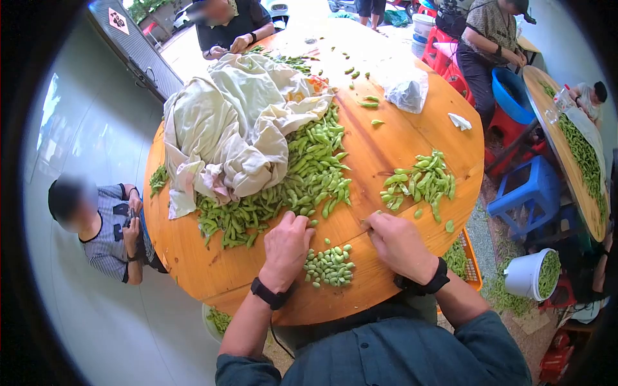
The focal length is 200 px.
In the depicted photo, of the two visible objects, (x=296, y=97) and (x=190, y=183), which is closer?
(x=190, y=183)

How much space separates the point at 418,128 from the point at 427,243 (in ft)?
0.896

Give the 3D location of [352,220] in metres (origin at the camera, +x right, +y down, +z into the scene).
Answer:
(0.055, 0.054, 0.384)

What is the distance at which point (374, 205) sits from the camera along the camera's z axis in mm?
384

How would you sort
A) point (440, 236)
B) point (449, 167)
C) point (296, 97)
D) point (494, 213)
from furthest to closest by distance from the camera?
point (494, 213) > point (296, 97) > point (449, 167) > point (440, 236)

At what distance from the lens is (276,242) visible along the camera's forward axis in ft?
1.013

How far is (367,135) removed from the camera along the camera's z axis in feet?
1.458

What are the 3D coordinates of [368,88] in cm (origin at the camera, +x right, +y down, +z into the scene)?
(12.7, -29.8, 49.9)

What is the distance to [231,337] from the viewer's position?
24.1 cm

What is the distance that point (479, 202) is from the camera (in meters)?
1.046

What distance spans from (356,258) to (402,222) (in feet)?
0.402

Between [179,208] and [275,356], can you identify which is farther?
[275,356]

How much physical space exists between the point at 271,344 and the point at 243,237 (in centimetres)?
99.5

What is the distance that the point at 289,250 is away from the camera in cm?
29.9

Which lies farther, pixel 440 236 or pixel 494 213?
pixel 494 213

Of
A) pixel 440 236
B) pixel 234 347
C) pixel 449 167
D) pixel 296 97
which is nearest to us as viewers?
pixel 234 347

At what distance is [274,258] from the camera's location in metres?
0.298

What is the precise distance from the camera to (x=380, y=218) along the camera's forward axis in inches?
11.56

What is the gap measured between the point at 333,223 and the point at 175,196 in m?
0.448

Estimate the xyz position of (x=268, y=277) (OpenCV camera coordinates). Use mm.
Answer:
(-88, 135, 286)

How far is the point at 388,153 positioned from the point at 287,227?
0.266m

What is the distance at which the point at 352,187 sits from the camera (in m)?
0.408

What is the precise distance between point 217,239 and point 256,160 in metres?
0.232
